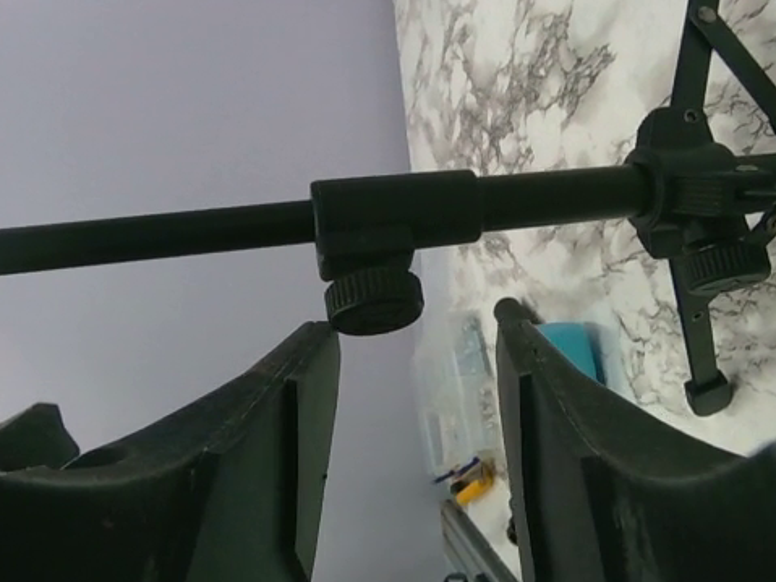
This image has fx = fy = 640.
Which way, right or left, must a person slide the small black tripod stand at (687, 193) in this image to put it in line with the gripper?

left

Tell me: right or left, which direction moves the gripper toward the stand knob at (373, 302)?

left

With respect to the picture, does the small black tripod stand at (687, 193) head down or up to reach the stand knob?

down

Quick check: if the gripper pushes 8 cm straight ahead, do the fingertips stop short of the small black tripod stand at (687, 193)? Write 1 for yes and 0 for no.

0

